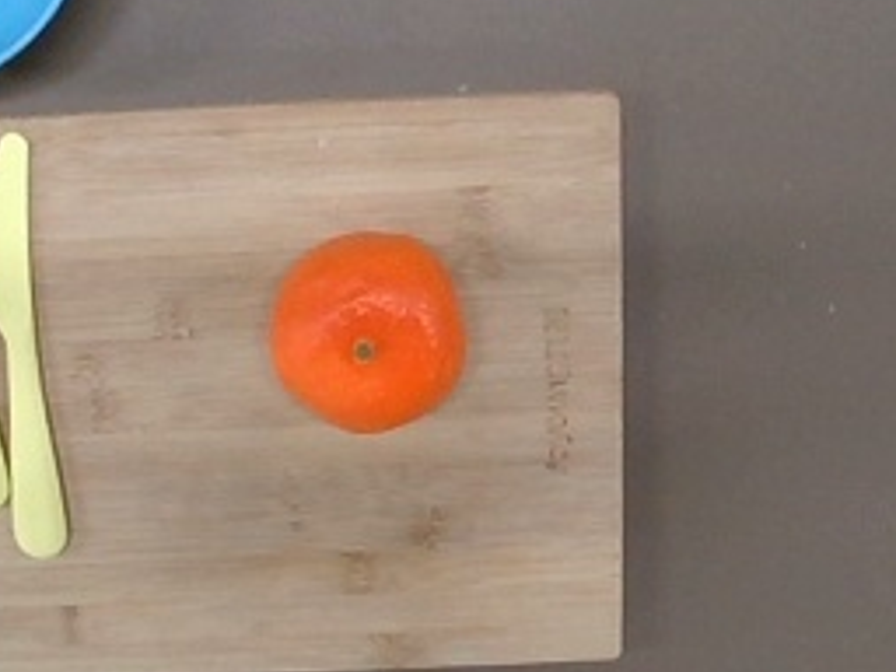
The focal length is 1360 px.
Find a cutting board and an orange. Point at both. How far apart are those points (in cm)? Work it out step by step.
Cutting board: pixel (250, 540), depth: about 56.4 cm
Orange: pixel (365, 330), depth: about 48.4 cm
Gap across the image: about 10.1 cm
Depth gap = 56.4 - 48.4 = 8.0 cm
Total distance = sqrt(gap across the image^2 + depth gap^2) = sqrt(10.1^2 + 8.0^2) = 12.9 cm
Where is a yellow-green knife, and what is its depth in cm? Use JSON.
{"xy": [1, 229], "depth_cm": 53.4}
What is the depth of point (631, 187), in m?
0.545
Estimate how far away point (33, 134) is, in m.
0.529
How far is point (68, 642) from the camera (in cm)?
57.4
